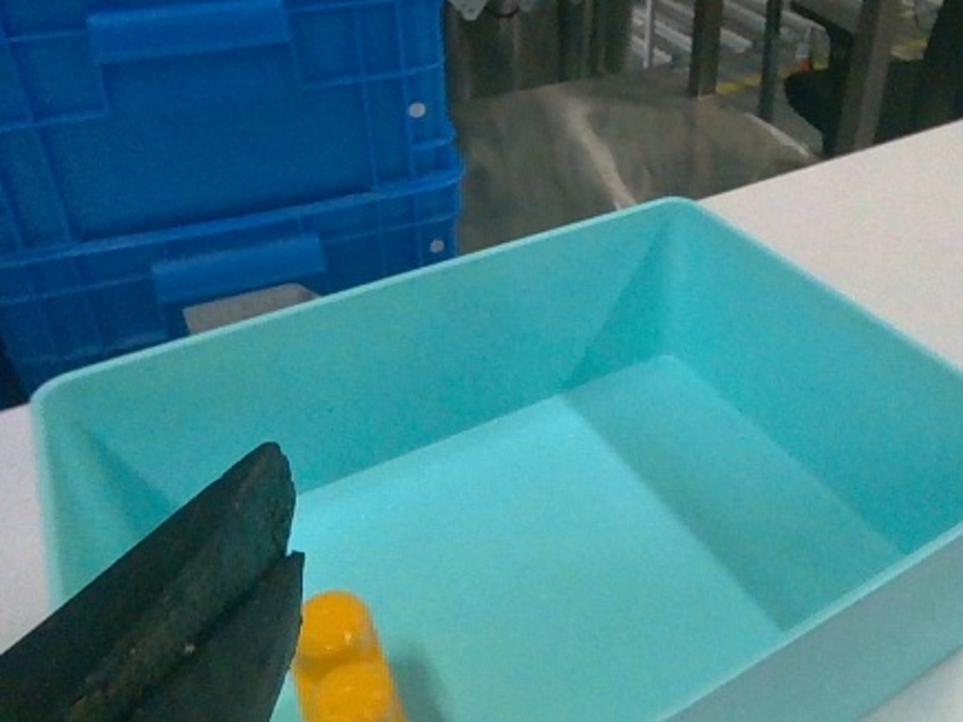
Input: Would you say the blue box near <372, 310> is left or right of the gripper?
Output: left
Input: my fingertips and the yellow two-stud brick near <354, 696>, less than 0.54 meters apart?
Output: Yes.
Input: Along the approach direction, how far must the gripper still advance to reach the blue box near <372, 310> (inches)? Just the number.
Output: 10.4
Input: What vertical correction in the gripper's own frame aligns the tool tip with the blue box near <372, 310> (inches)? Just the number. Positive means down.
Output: 6.3
